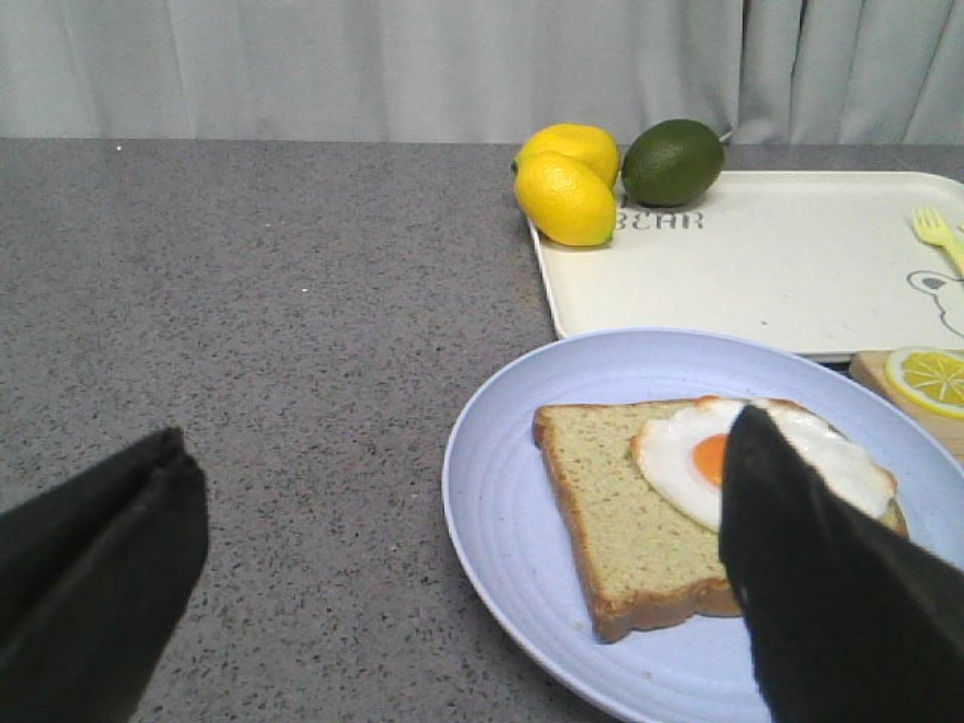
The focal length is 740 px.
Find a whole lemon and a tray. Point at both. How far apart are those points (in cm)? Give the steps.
Whole lemon: at (570, 204), depth ≈ 51.2 cm
Tray: at (802, 262), depth ≈ 53.0 cm
Difference across the image ≈ 17.2 cm
Depth difference = 53.0 − 51.2 = 1.8 cm
Total distance = √(difference across the image² + depth difference²) = √(17.2² + 1.8²) = 17.3 cm
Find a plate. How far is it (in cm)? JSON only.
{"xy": [687, 671], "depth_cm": 26.8}
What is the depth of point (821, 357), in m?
0.422
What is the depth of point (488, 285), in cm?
49.9
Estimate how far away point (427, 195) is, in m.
0.615
